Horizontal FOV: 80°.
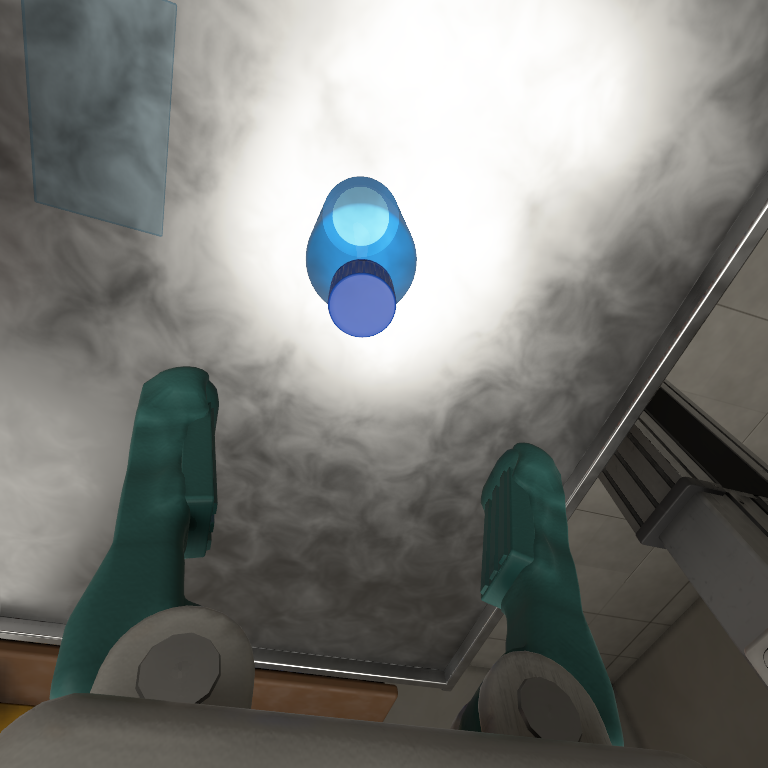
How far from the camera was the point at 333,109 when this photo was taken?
1.272 ft

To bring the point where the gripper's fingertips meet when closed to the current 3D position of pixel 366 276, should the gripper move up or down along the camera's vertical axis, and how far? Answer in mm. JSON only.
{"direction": "up", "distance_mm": 66}

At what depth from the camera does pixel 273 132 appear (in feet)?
1.293

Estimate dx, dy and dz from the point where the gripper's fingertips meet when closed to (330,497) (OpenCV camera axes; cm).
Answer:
(-6.5, 13.6, 48.6)

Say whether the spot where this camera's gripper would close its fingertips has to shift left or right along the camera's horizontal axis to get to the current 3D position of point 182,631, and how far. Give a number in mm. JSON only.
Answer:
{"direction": "left", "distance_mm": 20}

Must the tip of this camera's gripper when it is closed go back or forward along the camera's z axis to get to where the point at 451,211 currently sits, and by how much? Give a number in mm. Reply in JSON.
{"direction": "forward", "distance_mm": 311}

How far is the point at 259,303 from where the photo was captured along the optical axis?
47.0 cm

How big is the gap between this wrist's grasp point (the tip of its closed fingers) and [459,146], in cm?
37.0

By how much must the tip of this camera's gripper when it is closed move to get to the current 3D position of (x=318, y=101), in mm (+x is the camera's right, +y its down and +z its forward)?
(-49, -252, 262)

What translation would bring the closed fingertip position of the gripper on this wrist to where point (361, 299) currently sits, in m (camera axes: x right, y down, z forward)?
(-0.005, -0.056, 0.101)

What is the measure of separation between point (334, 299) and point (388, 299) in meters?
0.026

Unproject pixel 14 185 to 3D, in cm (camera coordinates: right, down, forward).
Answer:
(-32.8, -17.6, 40.5)

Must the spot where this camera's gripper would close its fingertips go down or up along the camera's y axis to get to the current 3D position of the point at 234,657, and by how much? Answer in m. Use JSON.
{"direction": "down", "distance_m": 0.020}

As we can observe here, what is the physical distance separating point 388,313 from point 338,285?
1.11 inches

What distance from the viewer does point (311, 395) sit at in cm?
52.8

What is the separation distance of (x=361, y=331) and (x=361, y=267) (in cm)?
3.1

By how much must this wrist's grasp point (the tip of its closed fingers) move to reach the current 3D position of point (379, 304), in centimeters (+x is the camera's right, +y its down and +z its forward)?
(0.4, -5.4, 10.2)

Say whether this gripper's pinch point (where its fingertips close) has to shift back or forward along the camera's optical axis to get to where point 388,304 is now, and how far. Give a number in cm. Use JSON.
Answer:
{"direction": "forward", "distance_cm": 10.3}

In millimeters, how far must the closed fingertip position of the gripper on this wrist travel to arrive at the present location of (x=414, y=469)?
480

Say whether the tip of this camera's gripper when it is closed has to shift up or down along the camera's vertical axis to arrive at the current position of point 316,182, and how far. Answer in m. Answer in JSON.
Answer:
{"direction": "up", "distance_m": 0.198}
